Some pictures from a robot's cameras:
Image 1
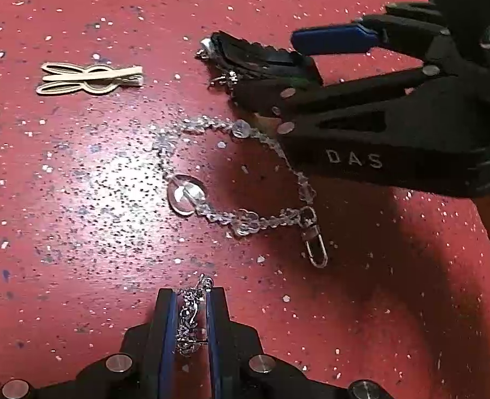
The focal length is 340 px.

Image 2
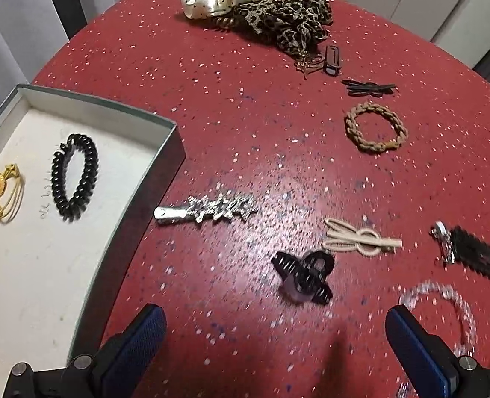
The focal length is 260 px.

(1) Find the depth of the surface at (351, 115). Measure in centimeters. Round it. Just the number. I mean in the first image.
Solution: 11
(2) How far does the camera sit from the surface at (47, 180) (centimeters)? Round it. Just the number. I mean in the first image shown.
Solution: 13
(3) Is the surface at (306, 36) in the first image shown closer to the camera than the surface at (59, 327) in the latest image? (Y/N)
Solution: N
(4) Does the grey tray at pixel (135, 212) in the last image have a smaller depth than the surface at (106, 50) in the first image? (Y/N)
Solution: Y
